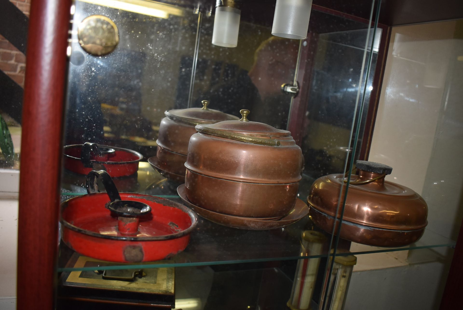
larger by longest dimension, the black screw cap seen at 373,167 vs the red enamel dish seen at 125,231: The red enamel dish
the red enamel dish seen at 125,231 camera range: 67.5 cm
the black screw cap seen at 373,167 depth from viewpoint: 78.7 cm
